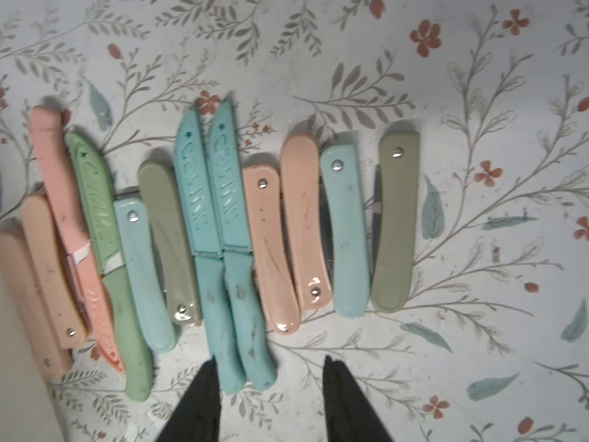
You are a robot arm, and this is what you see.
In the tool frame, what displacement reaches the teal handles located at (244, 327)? 0.8 inches to the left; 2.8 inches down; 3.3 inches forward.
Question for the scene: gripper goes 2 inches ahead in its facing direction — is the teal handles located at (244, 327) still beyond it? Yes.
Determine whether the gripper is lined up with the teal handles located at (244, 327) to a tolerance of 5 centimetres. No.
